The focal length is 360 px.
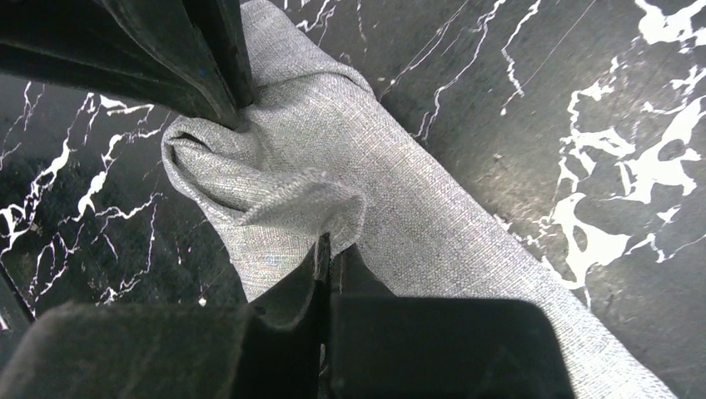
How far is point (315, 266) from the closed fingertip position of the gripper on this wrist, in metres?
0.041

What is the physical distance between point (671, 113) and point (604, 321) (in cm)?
7.8

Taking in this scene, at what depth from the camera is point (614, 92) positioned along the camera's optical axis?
0.132 metres

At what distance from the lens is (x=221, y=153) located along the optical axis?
14.5cm

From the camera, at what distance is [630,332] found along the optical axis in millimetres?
127

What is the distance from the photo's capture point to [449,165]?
14.9cm

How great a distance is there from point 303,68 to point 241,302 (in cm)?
11.2

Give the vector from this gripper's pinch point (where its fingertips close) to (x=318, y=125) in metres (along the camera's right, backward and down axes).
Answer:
(-0.007, -0.002, -0.050)

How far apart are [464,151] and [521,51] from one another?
0.045m

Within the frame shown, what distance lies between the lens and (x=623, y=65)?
5.19 inches

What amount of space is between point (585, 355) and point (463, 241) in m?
0.055

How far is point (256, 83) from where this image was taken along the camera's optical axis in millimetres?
154

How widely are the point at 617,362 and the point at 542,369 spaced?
0.121 metres

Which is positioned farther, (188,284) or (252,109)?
(188,284)

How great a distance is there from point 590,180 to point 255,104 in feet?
0.451

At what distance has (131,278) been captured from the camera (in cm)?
19.5

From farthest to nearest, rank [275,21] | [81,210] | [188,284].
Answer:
[81,210], [188,284], [275,21]

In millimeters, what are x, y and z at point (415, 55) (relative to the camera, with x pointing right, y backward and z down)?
(26, -155, -64)

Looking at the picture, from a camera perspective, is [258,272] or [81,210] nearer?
[258,272]

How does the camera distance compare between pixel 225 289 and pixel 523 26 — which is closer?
pixel 523 26

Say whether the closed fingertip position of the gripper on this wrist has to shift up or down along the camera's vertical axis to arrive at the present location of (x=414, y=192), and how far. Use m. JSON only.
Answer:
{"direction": "up", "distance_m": 0.022}

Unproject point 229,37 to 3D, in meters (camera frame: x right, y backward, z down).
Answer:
(-0.040, -0.115, -0.053)

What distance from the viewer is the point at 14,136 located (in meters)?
0.228

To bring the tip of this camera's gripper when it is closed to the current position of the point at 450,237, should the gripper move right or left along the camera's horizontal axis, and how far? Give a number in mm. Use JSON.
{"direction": "right", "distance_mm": 45}

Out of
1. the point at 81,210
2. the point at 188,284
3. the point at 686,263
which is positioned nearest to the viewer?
the point at 686,263

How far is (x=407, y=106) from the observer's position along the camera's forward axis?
0.155 metres

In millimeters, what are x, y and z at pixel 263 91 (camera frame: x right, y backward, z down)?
(-39, -156, -48)
